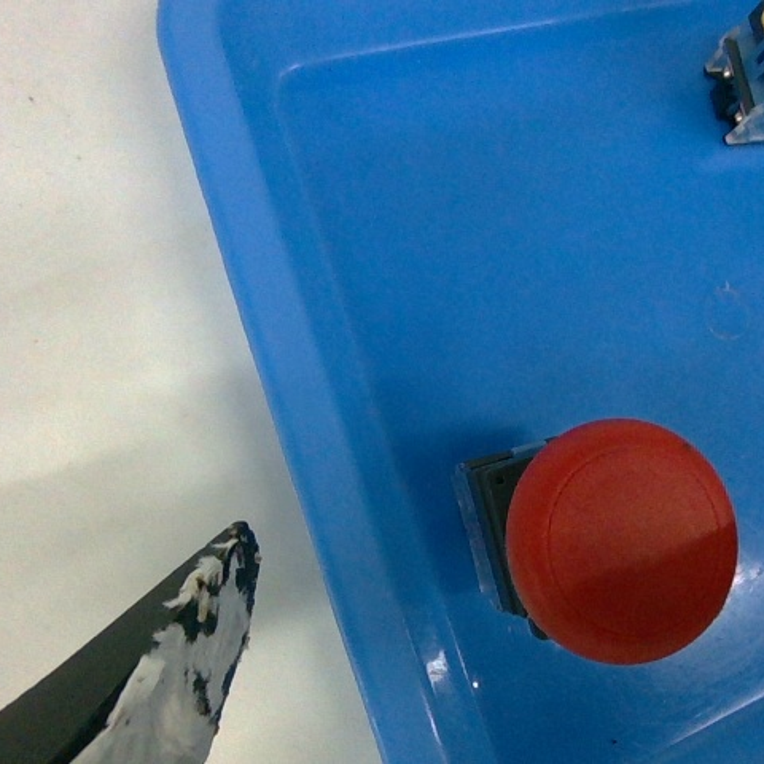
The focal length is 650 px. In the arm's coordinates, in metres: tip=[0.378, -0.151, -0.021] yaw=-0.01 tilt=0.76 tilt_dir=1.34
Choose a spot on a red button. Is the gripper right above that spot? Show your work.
Red button: pixel (621, 538)
Where the gripper would land: (529, 548)
Gap right in the image ~ 0.013 m
Gap up in the image ~ 0.001 m
Image right, in the arm's axes = (cos(yaw), sin(yaw)) = (cos(-0.01), sin(-0.01)) = (1.000, -0.010)
Image up, in the arm's axes = (-sin(yaw), cos(yaw)) = (0.010, 1.000)
Move = gap right * image right + gap up * image up = 0.013 * (1.000, -0.010) + 0.001 * (0.010, 1.000) = (0.013, 0.001) m
New position = tip + move = (0.378, -0.151) + (0.013, 0.001) = (0.391, -0.150) m
Length of the move = sqrt(0.013**2 + 0.001**2) = 0.013 m
Lined up (within 0.02 m)? 0.013 < 0.02, so yes
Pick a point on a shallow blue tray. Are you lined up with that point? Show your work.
Shallow blue tray: pixel (233, 241)
Where the gripper would land: (529, 548)
Gap right in the image ~ -0.053 m
Gap up in the image ~ 0.067 m
Image right, in the arm's axes = (cos(yaw), sin(yaw)) = (cos(-0.01), sin(-0.01)) = (1.000, -0.010)
Image up, in the arm's axes = (-sin(yaw), cos(yaw)) = (0.010, 1.000)
Move = gap right * image right + gap up * image up = -0.053 * (1.000, -0.010) + 0.067 * (0.010, 1.000) = (-0.052, 0.068) m
New position = tip + move = (0.378, -0.151) + (-0.052, 0.068) = (0.326, -0.083) m
Length of the move = sqrt((-0.052)**2 + 0.068**2) = 0.086 m
Lined up (within 0.02 m)? 0.086 >= 0.02, so no
